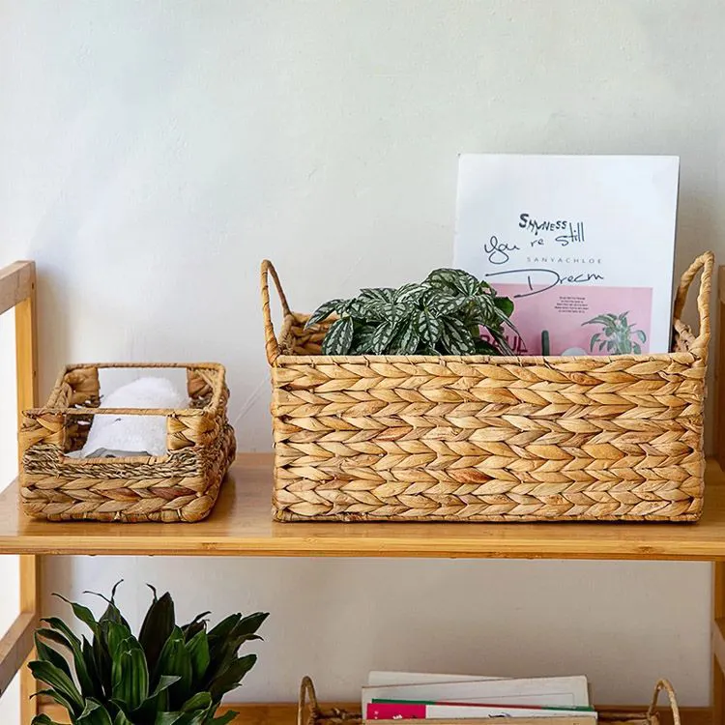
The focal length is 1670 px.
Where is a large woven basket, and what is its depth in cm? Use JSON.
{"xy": [489, 430], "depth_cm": 148.2}
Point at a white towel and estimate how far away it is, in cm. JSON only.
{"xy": [133, 425], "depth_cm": 157.0}
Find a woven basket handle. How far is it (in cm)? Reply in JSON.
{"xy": [701, 298], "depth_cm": 148.5}
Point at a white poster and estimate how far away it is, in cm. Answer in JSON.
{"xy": [573, 246], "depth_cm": 164.7}
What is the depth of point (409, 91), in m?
1.718
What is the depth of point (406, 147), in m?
1.729
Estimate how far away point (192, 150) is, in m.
1.731
